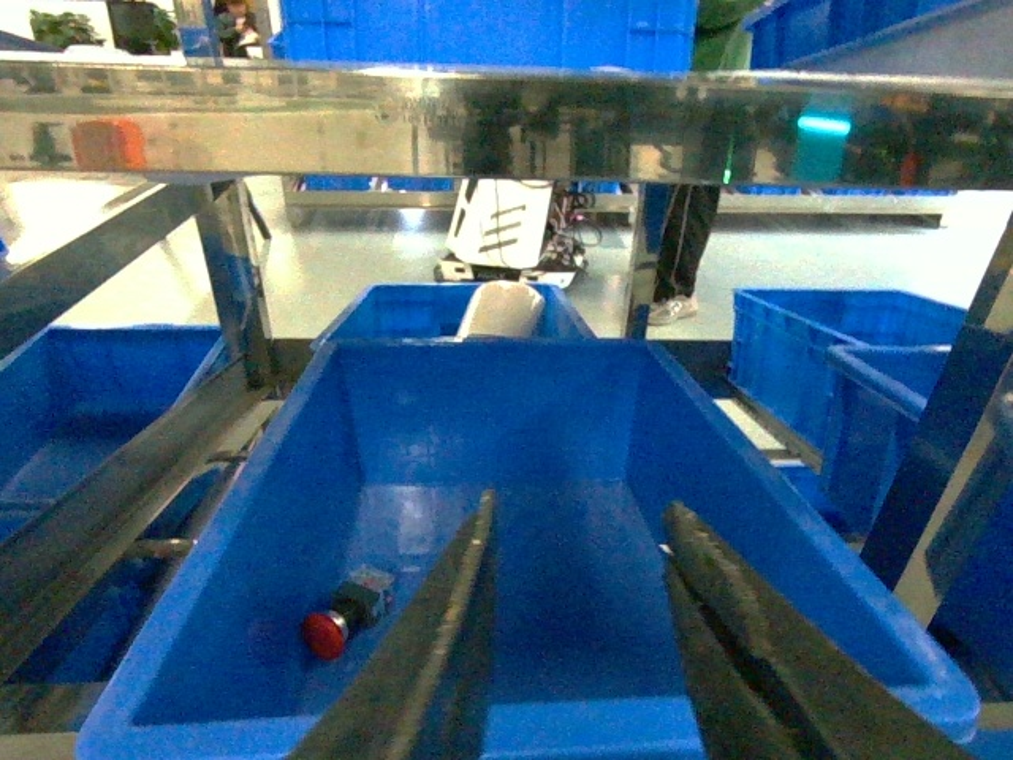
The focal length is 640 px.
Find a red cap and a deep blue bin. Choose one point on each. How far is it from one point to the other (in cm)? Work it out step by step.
Red cap: at (322, 632), depth ≈ 46.7 cm
Deep blue bin: at (371, 447), depth ≈ 69.9 cm
Difference in the image plane ≈ 11.9 cm
Depth difference = 69.9 - 46.7 = 23.2 cm
Distance = √(difference in the image plane² + depth difference²) = √(11.9² + 23.2²) = 26.1 cm
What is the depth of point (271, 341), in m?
1.087
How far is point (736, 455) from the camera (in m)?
0.447
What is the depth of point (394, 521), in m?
0.656
